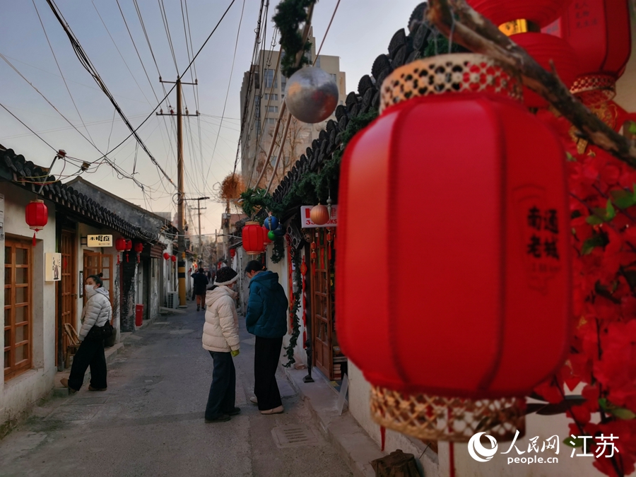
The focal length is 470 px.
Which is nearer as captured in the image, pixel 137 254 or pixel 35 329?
pixel 35 329

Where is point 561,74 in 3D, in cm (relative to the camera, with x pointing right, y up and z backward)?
(115, 77, -220)

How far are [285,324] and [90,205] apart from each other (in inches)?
208

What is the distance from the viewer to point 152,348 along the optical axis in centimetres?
1348

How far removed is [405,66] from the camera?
4.68 ft

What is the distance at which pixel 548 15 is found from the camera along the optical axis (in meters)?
2.21

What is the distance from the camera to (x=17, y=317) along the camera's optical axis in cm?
733

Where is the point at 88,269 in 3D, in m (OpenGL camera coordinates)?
(-6.09, -0.83, -12.36)

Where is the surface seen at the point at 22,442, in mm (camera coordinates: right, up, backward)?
(-3834, -2645, -6051)

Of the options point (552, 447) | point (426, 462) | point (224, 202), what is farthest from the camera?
point (224, 202)

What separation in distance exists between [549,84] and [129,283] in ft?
54.8

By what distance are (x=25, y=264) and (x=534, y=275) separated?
8.35 m

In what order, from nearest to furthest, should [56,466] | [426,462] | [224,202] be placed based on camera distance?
[426,462], [56,466], [224,202]

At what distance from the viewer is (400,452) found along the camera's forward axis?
14.3ft

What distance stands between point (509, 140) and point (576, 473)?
7.48 feet

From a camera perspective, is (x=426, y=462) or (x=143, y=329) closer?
(x=426, y=462)

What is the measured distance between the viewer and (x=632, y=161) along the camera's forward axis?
1.47 m

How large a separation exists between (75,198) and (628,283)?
28.3 feet

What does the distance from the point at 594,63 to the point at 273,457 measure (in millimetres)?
5037

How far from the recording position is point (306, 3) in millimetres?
2643

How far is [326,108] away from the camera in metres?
3.01

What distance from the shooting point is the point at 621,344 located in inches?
57.9
